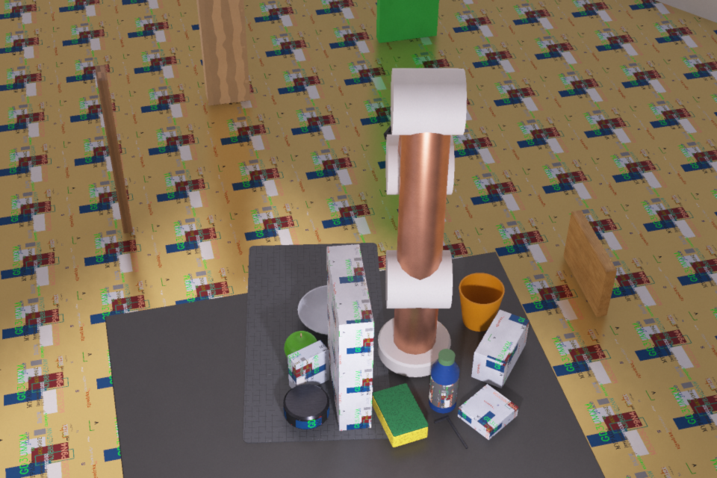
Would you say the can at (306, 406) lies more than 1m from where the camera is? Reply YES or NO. YES
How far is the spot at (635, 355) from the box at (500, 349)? around 1.48m
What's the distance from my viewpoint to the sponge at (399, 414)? around 2.08m
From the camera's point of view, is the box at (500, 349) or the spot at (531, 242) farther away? the spot at (531, 242)
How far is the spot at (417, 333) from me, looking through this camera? around 2.15m
